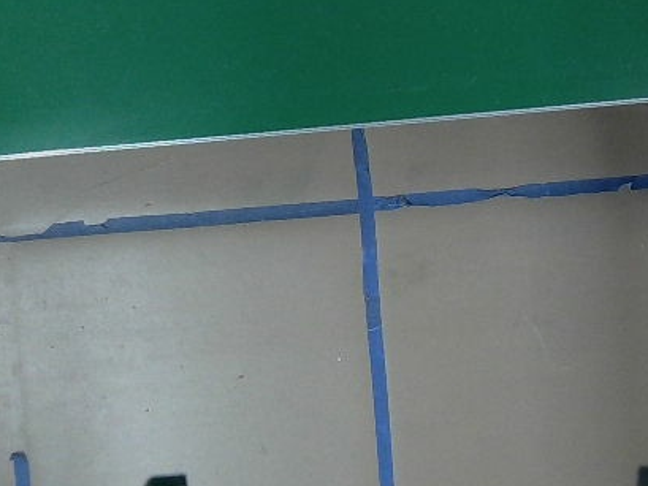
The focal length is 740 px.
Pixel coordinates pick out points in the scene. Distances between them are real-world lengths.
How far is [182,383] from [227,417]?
0.125 feet

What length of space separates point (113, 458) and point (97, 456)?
0.011m

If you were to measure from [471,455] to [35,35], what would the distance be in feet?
1.275

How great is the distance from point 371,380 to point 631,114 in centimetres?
25.5

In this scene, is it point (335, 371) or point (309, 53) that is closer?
point (309, 53)

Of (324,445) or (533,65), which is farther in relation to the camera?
(324,445)

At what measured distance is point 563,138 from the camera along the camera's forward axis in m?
0.496

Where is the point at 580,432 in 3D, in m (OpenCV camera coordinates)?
(0.179, 0.132, 0.511)

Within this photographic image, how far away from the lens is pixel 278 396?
0.513 m

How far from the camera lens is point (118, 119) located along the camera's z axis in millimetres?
429

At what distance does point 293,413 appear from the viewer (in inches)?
20.22

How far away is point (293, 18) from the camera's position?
1.393ft

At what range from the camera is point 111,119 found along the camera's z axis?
0.429 meters

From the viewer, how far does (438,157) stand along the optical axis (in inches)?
19.64

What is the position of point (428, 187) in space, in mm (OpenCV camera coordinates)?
(71, -38, 500)

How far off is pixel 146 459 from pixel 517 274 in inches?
11.24

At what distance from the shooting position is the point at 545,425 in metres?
0.511

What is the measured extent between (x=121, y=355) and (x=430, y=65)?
0.284 meters

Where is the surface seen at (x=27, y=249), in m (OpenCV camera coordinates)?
(-0.201, 0.004, 0.509)

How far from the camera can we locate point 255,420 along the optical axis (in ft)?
1.688
